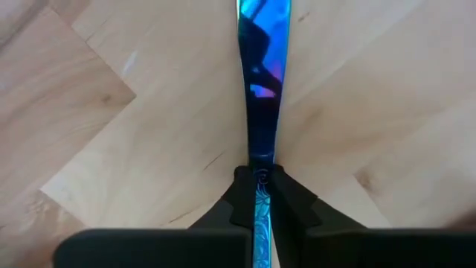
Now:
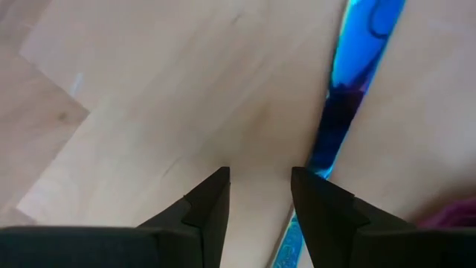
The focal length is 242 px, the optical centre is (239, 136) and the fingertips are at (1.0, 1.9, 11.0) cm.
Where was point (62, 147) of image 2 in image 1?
[100, 129]
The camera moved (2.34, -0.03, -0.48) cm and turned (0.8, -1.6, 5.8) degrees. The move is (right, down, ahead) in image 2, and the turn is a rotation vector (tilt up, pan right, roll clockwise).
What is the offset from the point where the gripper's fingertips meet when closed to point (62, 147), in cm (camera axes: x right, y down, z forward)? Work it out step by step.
In image 1: (100, 129)
Lens distortion: small
With the camera's turn undone = (100, 129) rotated by (-0.8, 1.6, -5.8) degrees = (109, 146)
Disparity in x = 109 − 62 = 47 px
Pixels from centre = 109 − 239 = -130 px
Depth = (focal length × move right − pixels from centre × move ahead) / disparity = (242 × 2.34 − (-130) × (-0.48)) / 47 = (566.28 − 62.4) / 47 = 503.88 / 47 = 10.7 cm
Right of the camera ≈ -8.0 cm
Down from the camera ≈ 0.5 cm
From the fingertips = (right, down, depth) − fingertips = (-8.0, 0.5, 10.7) − (1.0, 1.9, 11.0) = (-9.0, -1.4, -0.3) cm
Between the fingers? no
